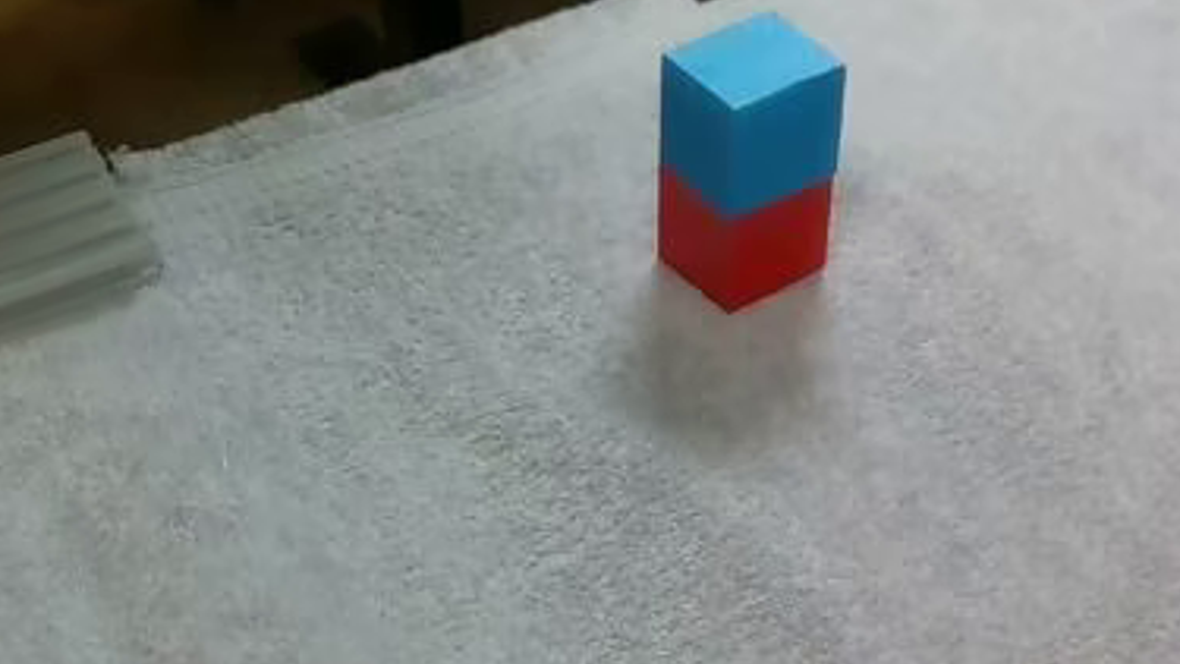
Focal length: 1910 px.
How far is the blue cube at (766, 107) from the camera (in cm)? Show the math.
Actual size ≈ 5.8 cm
Edge pixels: (662, 150), (846, 76)
Apparent size = √((846 - 662)² + (150 - 76)²) = 198 px
Distance = focal length × actual size / apparent size = 1910 × 5.8 / 198 = 55.9 cm
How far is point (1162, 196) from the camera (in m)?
0.619
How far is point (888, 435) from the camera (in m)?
0.560
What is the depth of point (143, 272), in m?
0.649
